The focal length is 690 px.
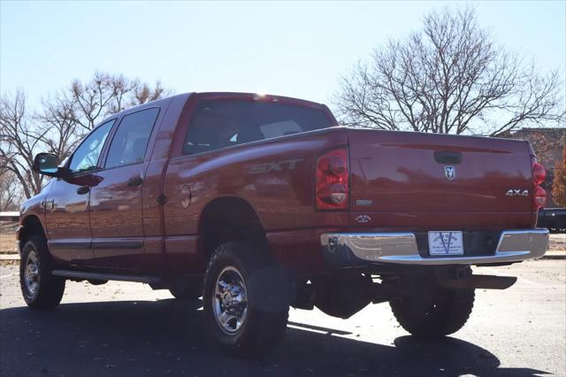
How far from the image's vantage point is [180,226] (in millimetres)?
5660

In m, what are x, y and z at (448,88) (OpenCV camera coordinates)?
(7.88, -4.73, 32.84)

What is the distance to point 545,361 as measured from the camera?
5234 millimetres

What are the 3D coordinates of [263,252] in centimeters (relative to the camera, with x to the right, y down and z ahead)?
(-14, 47, 505)

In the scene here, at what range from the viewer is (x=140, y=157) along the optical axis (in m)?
6.39

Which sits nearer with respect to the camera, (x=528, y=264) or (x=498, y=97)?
(x=528, y=264)

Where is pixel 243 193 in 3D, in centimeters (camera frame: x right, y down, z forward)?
(-28, 4, 497)

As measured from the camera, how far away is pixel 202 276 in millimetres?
5930

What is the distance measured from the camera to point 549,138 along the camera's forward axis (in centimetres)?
3319

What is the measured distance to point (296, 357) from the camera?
5367mm

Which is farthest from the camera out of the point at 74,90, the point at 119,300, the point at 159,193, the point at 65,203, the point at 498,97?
the point at 74,90

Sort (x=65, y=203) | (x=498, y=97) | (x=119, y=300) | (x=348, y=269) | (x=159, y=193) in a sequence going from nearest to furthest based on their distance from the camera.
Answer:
(x=348, y=269), (x=159, y=193), (x=65, y=203), (x=119, y=300), (x=498, y=97)

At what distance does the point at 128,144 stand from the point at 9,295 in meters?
4.14

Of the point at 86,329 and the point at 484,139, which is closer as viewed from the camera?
the point at 484,139

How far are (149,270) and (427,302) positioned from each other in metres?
2.46

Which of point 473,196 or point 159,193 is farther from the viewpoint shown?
point 159,193

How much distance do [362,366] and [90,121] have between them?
53644 mm

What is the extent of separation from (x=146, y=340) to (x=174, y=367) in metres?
1.22

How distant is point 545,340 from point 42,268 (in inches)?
211

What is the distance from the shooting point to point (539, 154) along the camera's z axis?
111 feet

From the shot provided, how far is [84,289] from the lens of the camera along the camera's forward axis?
10.6m

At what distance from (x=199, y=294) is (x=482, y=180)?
192 inches

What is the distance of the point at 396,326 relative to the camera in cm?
697
